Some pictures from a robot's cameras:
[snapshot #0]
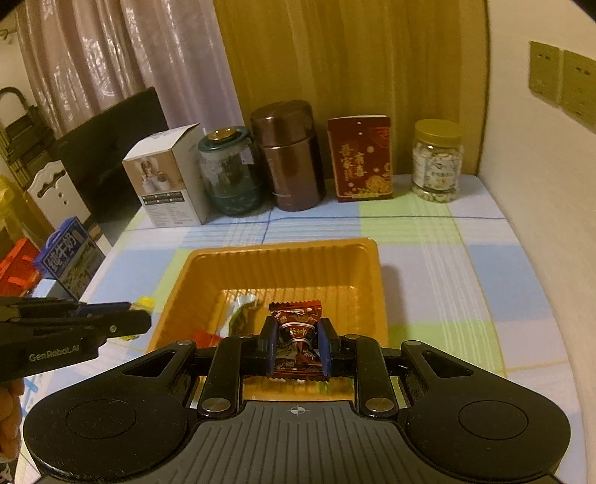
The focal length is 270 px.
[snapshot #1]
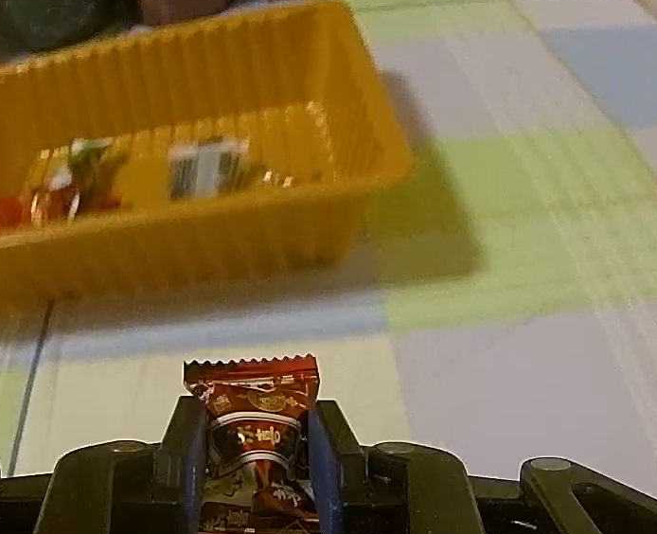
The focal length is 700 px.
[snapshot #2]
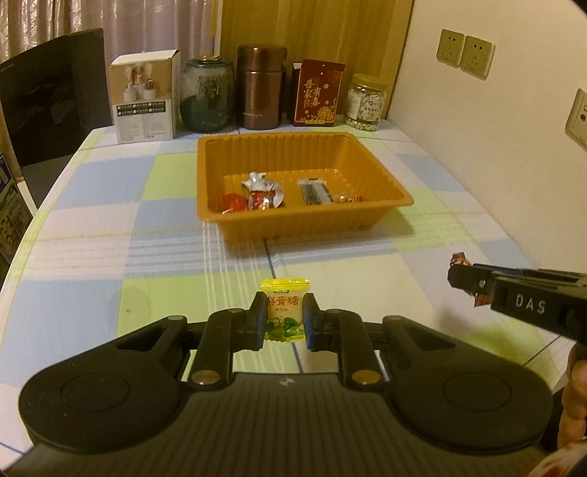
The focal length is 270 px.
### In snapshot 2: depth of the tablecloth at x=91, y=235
31.1cm.

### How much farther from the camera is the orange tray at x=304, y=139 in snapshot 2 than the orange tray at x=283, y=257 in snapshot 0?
7.4cm.

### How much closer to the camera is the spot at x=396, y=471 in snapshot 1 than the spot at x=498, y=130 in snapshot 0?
29.6cm.

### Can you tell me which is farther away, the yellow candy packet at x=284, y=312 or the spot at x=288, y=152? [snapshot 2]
The spot at x=288, y=152.

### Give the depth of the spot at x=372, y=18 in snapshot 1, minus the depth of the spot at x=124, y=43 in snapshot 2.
-39.3cm.

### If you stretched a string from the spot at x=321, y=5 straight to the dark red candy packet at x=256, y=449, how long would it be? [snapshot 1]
37.1cm.

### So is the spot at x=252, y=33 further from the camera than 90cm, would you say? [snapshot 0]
No.

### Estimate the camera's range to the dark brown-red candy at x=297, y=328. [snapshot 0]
13.6cm.

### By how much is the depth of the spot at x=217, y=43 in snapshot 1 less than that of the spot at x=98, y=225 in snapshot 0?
42.0cm.

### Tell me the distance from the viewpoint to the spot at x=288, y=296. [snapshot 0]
39.0cm.

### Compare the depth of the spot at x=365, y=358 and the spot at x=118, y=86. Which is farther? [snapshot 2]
The spot at x=118, y=86.

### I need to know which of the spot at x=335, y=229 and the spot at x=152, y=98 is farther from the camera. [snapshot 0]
The spot at x=152, y=98.

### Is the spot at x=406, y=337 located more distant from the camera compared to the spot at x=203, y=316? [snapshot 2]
No.

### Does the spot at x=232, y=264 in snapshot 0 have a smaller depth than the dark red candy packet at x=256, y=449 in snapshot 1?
No.

